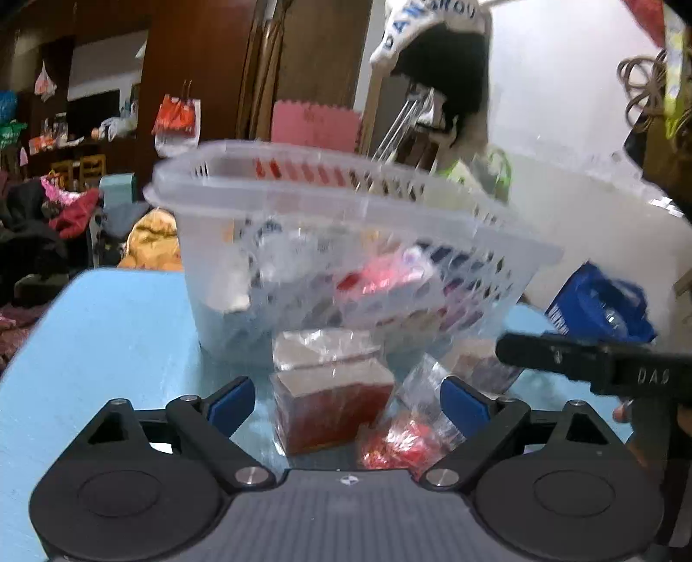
<question>Would you say point (227, 406) lies more than 6.7cm from where the camera is?</question>
<answer>yes</answer>
<question>Guess how far the blue bag near (601, 307) is from the lens. Use cm. A rough figure will do.</question>
<answer>54</answer>
<question>which of the reddish-brown wrapped block near (333, 411) and the light blue table near (113, 329) does the camera see from farther away</question>
<answer>light blue table</answer>
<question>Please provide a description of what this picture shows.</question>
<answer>The picture shows a black gripper with blue pads in front of several wrapped items and a plastic container on a light blue surface, within a cluttered room.</answer>
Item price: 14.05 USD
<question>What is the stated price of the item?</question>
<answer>The stated price of the item is 14.05 USD.</answer>
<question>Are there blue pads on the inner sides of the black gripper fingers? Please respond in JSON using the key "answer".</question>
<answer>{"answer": "yes"}</answer>
<question>Quick one: depth of point (203, 189) (cm)? A rough figure will do.</question>
<answer>13</answer>
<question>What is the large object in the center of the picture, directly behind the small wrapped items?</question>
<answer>It is a translucent white plastic basket with perforated sides.</answer>
